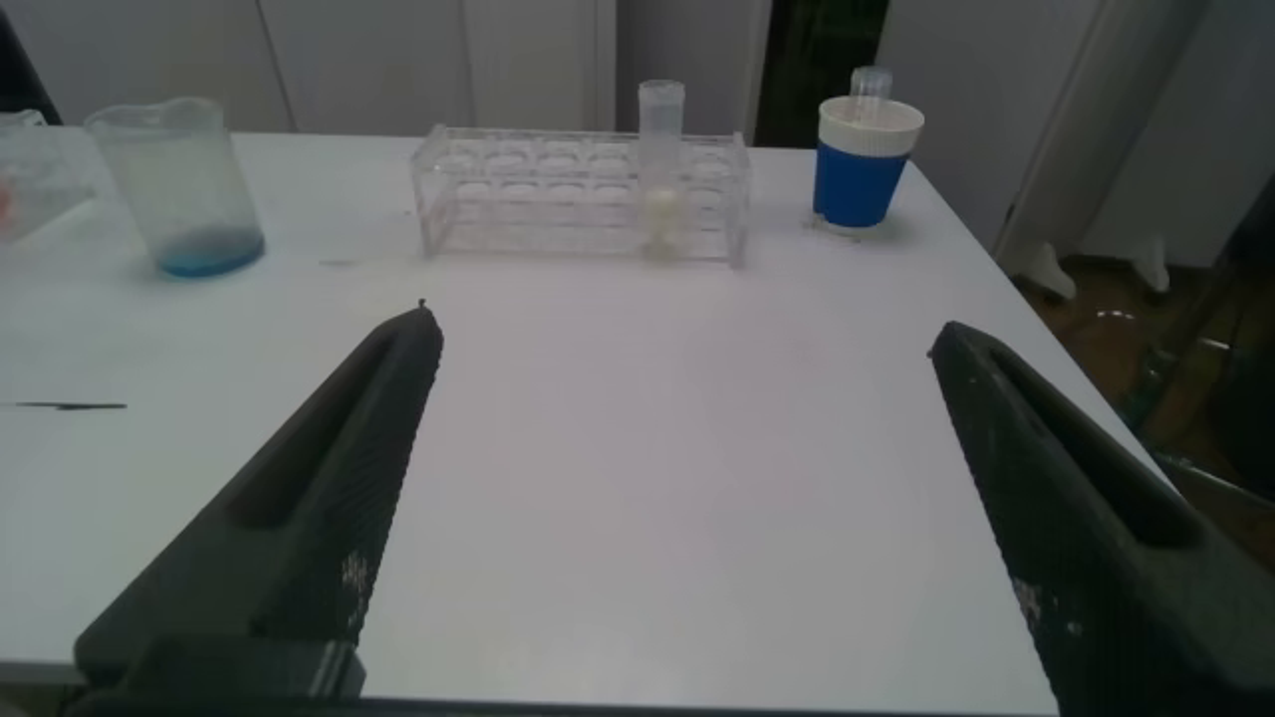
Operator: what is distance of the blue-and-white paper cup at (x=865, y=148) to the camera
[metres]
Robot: About 0.477 metres
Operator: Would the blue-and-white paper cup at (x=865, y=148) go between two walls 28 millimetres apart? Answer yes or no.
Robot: No
